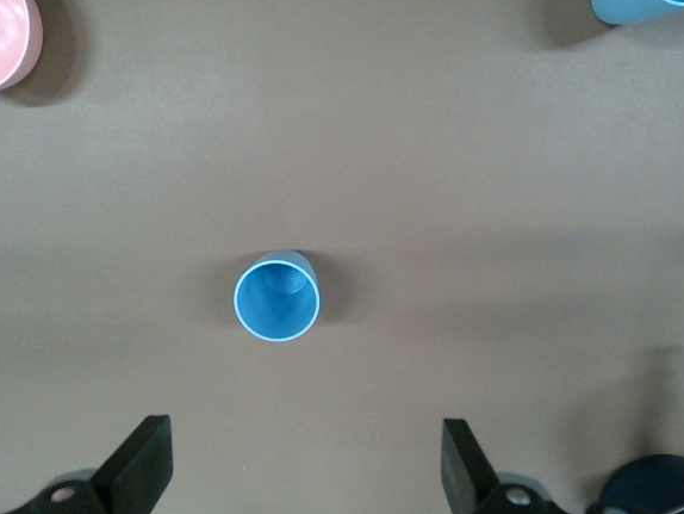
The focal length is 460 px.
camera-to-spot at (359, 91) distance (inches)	19.0
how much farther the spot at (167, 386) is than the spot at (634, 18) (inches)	5.1
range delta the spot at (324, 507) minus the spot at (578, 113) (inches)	4.6
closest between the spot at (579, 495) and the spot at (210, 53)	spot at (210, 53)
